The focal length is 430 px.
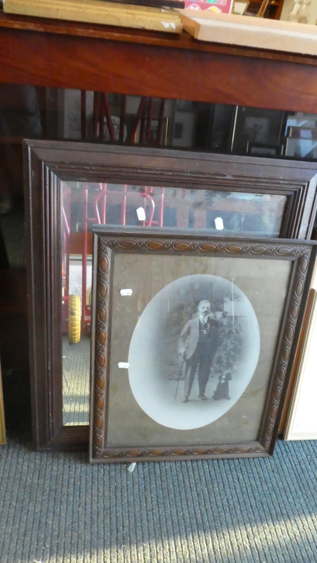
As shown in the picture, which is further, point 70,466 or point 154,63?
point 70,466

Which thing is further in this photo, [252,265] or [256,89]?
[252,265]

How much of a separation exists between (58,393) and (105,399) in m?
0.10

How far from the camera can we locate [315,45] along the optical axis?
25.6 inches

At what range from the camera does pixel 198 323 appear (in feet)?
2.73

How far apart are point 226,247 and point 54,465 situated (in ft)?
1.81

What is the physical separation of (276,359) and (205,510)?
1.05 ft

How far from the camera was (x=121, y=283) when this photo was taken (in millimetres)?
789

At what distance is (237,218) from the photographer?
2.71 feet

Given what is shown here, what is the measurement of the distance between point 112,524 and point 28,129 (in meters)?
0.76

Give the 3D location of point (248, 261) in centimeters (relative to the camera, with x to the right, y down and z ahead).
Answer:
(17, -4, 81)

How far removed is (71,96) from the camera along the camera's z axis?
0.85 m

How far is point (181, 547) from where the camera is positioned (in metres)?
0.75

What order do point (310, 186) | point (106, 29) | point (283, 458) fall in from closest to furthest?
point (106, 29), point (310, 186), point (283, 458)

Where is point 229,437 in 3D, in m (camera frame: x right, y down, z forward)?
(0.15, 0.33, 0.92)

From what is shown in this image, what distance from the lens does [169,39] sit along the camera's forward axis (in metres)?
0.64

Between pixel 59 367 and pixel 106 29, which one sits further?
pixel 59 367

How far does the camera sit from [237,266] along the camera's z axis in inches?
32.0

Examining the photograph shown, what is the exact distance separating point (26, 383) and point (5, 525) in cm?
36

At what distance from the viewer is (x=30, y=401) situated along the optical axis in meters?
1.01

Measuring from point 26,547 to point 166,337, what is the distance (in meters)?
0.43

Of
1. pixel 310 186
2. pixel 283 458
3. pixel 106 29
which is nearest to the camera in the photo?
pixel 106 29

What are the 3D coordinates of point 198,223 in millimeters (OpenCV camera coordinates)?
(75, -110, 819)
